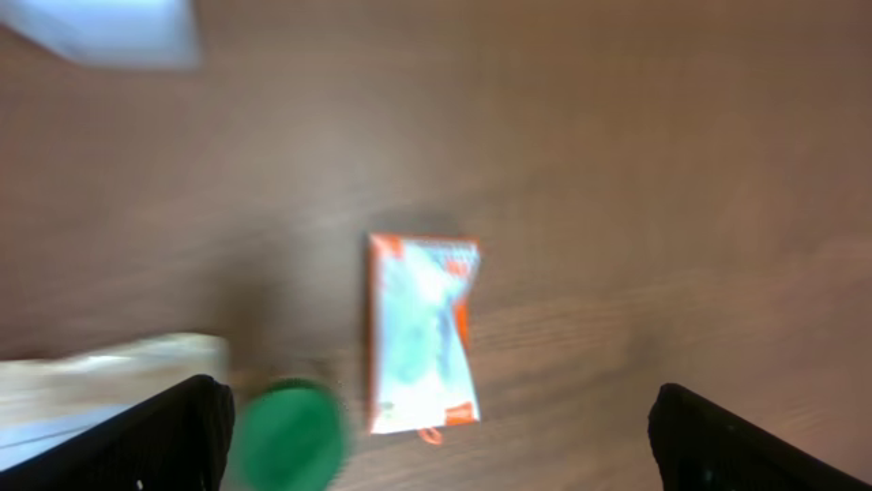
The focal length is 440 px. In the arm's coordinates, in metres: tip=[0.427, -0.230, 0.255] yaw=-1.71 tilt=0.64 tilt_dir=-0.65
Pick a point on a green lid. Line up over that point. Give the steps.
Green lid: at (289, 438)
Where the gripper would land: (321, 319)
Error right in the image ≈ -0.024 m
Error up in the image ≈ -0.061 m
Image right, in the arm's axes = (cos(yaw), sin(yaw)) = (cos(-1.71), sin(-1.71)) = (-0.139, -0.990)
Image up, in the arm's axes = (-sin(yaw), cos(yaw)) = (0.990, -0.139)
Move = error right × image right + error up × image up = -0.024 × (-0.139, -0.990) + (-0.061) × (0.990, -0.139) = (-0.057, 0.032) m
New position = tip + move = (0.427, -0.230) + (-0.057, 0.032) = (0.370, -0.198) m
Length of the move = √((-0.057)² + 0.032²) = 0.065 m
Lined up before moving (within 0.02 m)? 0.065 ≥ 0.02, so no
